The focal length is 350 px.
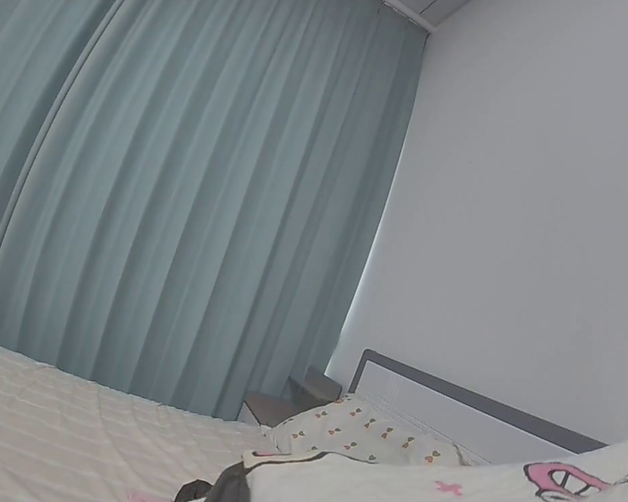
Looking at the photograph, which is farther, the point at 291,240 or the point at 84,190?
the point at 291,240

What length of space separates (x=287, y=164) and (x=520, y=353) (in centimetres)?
128.8

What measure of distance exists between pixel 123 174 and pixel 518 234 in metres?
1.549

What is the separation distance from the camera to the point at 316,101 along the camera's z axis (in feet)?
5.902

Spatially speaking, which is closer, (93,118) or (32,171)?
(32,171)

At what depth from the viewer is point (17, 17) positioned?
3.829ft

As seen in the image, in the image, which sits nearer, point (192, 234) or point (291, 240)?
point (192, 234)

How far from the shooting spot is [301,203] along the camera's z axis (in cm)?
175.0

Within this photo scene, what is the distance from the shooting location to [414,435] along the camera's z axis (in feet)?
3.164

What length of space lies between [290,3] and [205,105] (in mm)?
836

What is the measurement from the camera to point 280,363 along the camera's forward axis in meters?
1.718

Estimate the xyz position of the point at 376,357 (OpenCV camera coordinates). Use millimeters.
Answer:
(270, 440, 1427)

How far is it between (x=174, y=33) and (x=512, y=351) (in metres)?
1.915

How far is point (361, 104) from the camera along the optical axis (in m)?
1.916

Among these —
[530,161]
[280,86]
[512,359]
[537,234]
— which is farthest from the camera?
[280,86]

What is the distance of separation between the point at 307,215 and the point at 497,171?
0.887 meters

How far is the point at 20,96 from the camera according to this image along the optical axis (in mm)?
1187

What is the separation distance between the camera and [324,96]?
1.827 meters

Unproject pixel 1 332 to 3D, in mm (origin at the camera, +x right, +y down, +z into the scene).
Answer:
(-1355, 336, 1124)

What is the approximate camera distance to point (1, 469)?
42.8 centimetres

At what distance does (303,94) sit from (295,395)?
1.551 meters

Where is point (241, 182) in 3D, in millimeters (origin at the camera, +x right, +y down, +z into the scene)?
(-330, -324, 1598)

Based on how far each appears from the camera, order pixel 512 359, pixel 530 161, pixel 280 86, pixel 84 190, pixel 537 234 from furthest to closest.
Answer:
pixel 280 86
pixel 84 190
pixel 530 161
pixel 537 234
pixel 512 359
